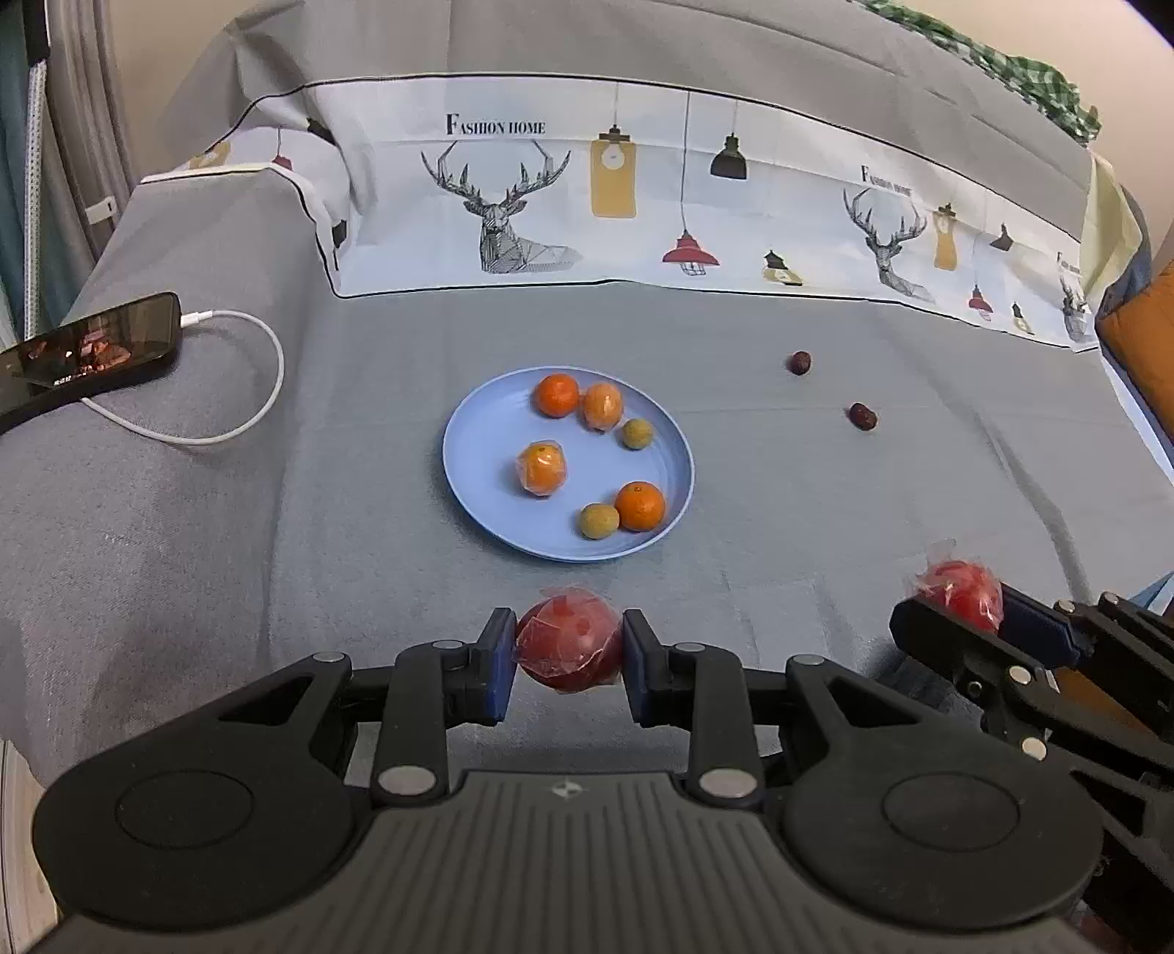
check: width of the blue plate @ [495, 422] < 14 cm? No
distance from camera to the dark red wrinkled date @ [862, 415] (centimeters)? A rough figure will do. 53
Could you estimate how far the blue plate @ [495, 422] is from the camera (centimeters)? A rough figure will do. 46
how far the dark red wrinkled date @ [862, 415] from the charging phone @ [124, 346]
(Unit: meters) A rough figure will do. 0.66
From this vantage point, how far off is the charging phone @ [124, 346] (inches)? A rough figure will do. 10
